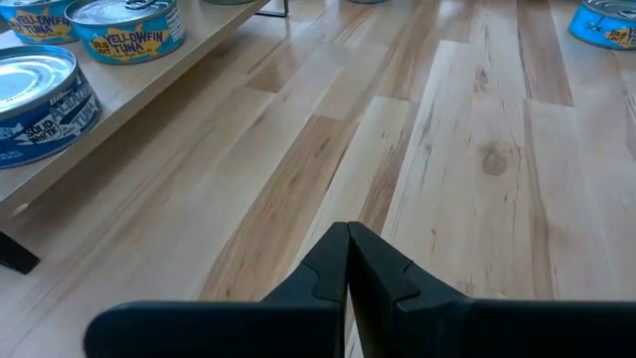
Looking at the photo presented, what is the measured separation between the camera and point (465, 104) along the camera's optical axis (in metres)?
0.296

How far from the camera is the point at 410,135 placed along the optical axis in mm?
267

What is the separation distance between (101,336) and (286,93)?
0.295m

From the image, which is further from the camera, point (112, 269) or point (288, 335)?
point (112, 269)

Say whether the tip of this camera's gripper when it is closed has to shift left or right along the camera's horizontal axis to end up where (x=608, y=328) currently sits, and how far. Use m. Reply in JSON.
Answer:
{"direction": "right", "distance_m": 0.022}

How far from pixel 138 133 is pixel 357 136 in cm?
18.6

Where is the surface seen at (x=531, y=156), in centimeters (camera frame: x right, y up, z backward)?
(16.4, 2.0, -24.8)

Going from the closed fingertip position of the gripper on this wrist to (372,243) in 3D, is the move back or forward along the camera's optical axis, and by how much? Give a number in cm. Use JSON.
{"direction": "back", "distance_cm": 2.3}

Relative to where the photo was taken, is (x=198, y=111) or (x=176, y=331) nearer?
(x=176, y=331)

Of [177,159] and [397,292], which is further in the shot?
[177,159]

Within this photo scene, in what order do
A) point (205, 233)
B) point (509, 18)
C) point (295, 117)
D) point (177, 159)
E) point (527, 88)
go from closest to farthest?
point (205, 233) < point (177, 159) < point (295, 117) < point (527, 88) < point (509, 18)

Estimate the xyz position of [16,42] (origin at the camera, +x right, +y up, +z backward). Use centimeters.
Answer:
(-27.6, 12.7, -29.1)

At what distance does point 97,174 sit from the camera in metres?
0.241

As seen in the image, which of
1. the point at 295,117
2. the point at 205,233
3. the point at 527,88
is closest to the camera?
the point at 205,233

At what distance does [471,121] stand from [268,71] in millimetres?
207

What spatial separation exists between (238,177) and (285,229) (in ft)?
0.196

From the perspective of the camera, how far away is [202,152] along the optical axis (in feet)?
0.842

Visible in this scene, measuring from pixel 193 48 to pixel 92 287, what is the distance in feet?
0.673

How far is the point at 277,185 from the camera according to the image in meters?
0.232

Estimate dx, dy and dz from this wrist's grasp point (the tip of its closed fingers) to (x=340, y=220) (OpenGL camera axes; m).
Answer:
(0.003, -0.006, -0.102)

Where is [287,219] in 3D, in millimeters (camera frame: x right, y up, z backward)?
(-21, -24, -212)

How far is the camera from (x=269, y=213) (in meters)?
0.216

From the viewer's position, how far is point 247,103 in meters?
0.301

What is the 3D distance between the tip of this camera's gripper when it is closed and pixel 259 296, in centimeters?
9.2

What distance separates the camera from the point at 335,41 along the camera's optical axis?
388 mm

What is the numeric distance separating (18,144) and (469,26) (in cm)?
46.7

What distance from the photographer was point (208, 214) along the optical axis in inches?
8.49
